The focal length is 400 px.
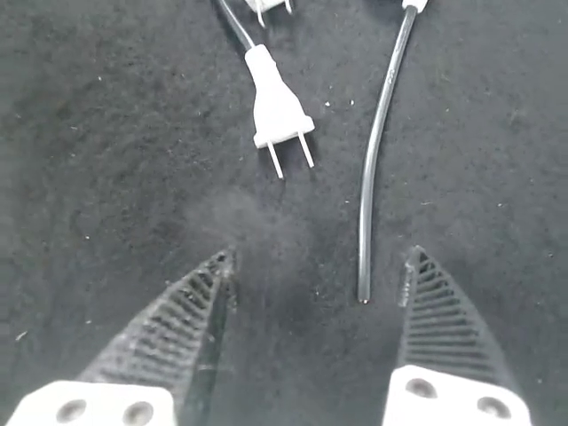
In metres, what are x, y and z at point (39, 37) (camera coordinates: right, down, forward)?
(-0.102, -0.072, 0.171)

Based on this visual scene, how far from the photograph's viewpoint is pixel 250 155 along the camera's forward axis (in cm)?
16.6

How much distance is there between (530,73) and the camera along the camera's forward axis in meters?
0.174

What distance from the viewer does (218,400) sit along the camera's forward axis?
0.151 meters

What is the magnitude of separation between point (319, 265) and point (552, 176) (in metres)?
0.103

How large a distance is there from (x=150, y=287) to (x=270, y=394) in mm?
61

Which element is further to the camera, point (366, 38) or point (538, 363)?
point (366, 38)

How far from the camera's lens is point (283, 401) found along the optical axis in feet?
0.496

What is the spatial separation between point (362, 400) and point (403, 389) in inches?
3.38

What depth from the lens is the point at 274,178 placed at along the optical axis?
165 millimetres

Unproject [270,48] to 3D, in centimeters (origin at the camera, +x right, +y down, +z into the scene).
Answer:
(-0.4, -6.9, 17.3)

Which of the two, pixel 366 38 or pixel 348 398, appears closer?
pixel 348 398

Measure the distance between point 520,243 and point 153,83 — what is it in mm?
163

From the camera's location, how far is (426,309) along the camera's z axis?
10.2cm

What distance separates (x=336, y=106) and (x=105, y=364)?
130 millimetres

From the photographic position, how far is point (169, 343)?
0.090 m

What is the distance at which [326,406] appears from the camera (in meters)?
0.151

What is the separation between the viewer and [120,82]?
0.556 feet

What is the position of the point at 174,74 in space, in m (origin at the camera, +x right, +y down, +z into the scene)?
(-0.044, -0.056, 0.170)

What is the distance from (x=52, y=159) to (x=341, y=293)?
12.8 centimetres
